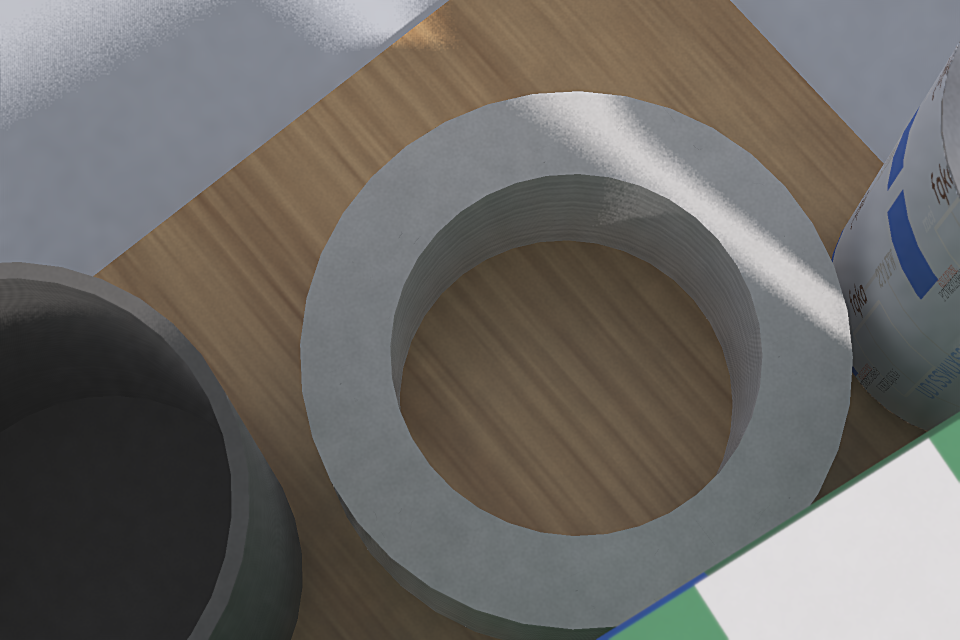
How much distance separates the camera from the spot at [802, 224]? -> Around 15.8 inches.
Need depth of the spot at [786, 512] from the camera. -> Around 15.2 inches.
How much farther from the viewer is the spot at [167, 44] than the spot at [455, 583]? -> Around 3.3 inches.
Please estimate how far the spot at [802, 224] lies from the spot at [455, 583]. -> Around 4.1 inches.
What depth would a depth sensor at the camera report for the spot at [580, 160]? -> Around 15.9 inches.
